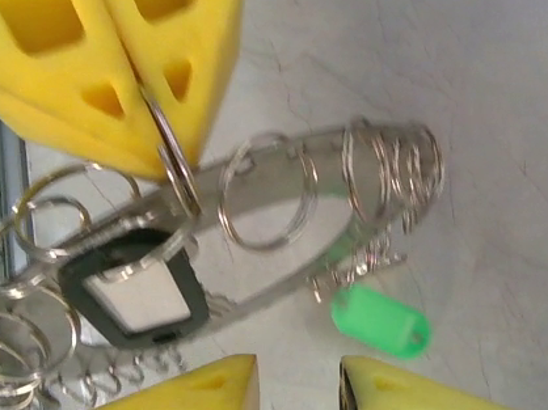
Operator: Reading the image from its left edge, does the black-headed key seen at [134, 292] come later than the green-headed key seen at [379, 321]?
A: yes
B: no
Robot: B: no
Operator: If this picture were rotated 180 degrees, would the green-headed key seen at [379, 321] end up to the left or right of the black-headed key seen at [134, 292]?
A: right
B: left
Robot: B: left
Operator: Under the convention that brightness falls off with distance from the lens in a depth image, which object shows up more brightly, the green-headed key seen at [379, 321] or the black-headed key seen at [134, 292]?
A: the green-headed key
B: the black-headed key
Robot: B: the black-headed key
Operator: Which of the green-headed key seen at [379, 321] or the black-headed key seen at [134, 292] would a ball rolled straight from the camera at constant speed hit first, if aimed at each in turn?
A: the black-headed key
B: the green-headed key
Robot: A: the black-headed key
